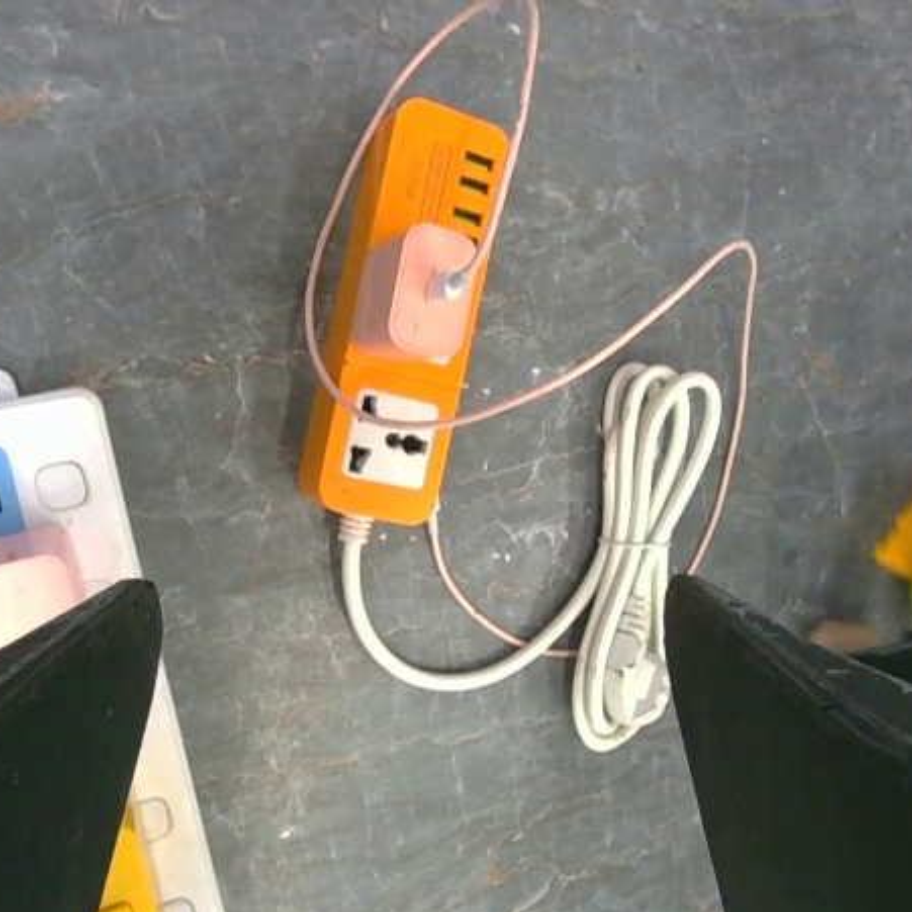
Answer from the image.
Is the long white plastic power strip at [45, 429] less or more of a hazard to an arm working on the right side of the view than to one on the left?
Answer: less
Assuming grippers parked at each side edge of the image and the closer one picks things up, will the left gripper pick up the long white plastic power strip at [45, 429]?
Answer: yes
